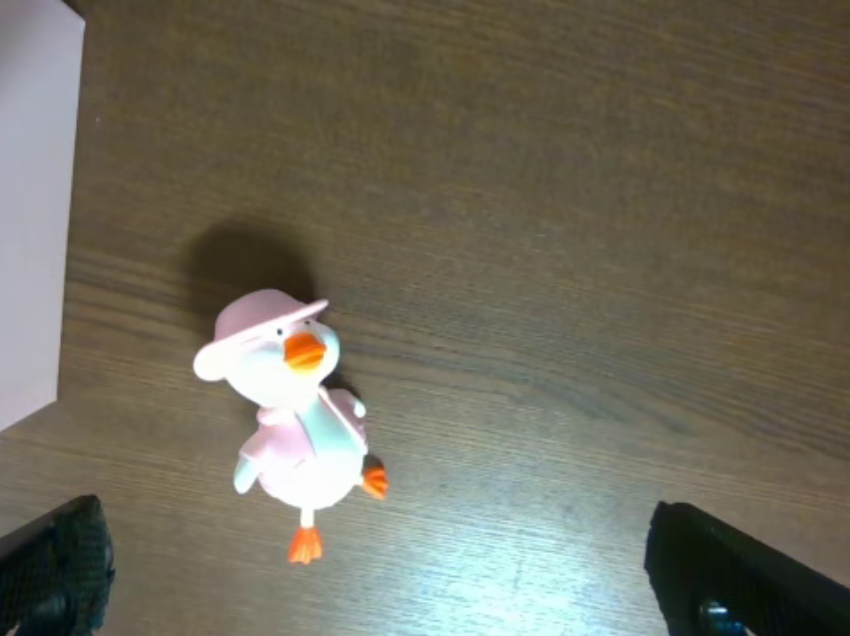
Centering the tool tip on the plush duck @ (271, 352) calls for a sideways translation of 5.0 cm to the left.
Projected onto the approach axis, the distance from the fingertips to the plush duck comes to 14.8 cm.
